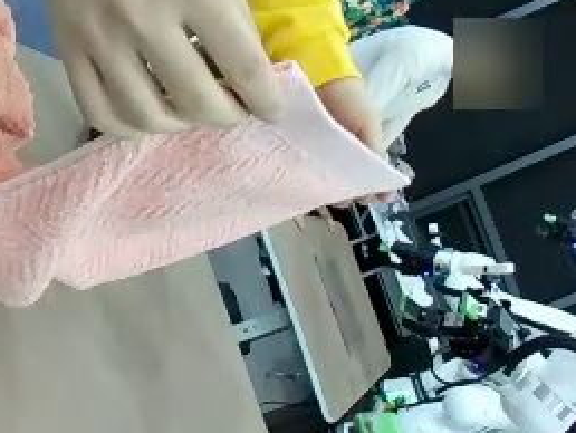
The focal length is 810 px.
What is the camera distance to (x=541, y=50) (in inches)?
185.39

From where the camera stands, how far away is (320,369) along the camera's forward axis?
2073mm

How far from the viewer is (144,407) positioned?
2.861 feet

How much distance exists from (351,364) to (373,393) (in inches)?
11.17

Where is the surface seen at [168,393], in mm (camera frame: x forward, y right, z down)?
(948, -139, 213)

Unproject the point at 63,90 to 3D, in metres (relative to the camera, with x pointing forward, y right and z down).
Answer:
(0.981, -0.278, -0.160)

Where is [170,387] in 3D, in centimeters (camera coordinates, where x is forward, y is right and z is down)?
(95.5, -13.8, 20.6)

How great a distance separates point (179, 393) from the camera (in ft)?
3.199

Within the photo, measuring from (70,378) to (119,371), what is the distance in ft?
0.329

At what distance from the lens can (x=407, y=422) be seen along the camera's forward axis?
7.023 feet

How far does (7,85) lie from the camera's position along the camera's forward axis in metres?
0.715

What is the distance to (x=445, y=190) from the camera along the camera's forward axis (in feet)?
15.938

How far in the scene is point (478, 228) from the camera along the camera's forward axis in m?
4.802

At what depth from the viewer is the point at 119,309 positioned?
0.901 meters
